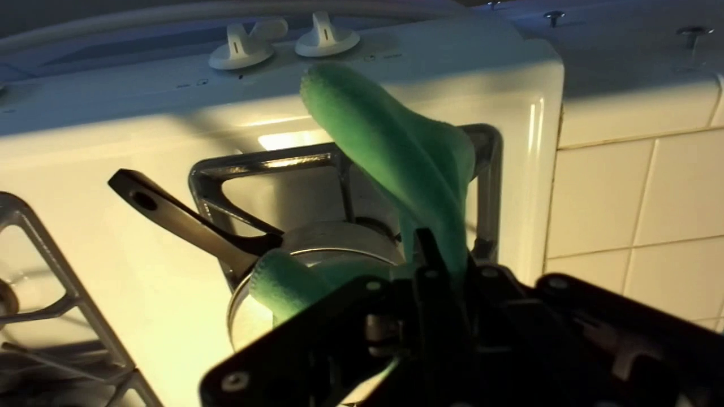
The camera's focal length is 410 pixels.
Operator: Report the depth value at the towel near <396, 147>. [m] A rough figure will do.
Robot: 0.16
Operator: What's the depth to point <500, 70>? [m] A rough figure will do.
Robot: 0.31
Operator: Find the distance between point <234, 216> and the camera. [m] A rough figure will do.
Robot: 0.35
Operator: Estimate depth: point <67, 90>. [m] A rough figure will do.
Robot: 0.37
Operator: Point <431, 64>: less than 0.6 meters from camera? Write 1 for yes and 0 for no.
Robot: 1
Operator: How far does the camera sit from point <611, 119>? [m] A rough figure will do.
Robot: 0.33
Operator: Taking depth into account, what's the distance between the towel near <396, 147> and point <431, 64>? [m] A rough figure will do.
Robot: 0.19
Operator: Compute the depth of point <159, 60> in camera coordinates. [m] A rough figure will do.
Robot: 0.40
